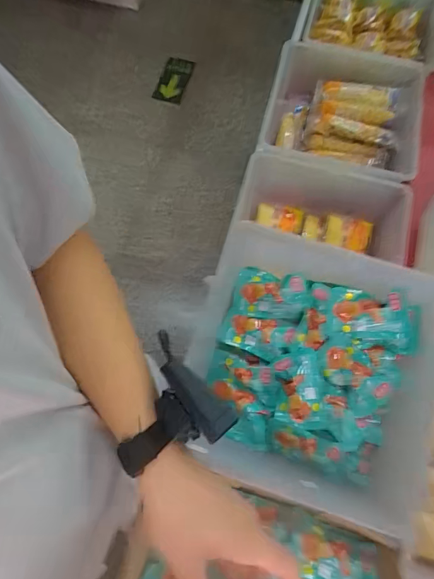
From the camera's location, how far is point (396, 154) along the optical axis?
2.567 ft

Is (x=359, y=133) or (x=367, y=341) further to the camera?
(x=359, y=133)

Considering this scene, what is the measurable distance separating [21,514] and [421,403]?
46.3cm

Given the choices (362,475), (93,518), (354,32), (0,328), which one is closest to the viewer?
(0,328)

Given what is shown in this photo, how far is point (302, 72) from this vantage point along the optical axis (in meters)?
0.85

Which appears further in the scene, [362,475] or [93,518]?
[362,475]

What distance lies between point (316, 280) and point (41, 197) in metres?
0.38

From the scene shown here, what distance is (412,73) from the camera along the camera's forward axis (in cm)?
79.7

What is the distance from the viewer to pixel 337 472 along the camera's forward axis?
50.2 centimetres

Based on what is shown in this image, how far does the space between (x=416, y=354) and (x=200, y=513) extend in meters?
0.36

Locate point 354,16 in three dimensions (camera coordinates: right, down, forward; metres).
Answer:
(0.330, -0.652, 0.954)

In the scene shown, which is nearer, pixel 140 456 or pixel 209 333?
pixel 140 456

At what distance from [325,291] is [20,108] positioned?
0.42 meters

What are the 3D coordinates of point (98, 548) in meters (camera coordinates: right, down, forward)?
(-0.104, 0.227, 0.340)

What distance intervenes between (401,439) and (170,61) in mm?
2096

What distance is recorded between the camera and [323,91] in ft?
2.76

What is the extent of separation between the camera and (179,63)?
2.01 meters

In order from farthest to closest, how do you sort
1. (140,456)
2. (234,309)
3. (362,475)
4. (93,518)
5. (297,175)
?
(297,175) → (234,309) → (362,475) → (93,518) → (140,456)

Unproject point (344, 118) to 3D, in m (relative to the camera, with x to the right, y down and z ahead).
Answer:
(0.254, -0.340, 0.791)

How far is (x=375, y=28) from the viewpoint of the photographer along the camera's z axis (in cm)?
92.0

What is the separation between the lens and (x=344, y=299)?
0.53 m

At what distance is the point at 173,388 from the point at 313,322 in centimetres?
30.3

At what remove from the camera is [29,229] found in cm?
30.9
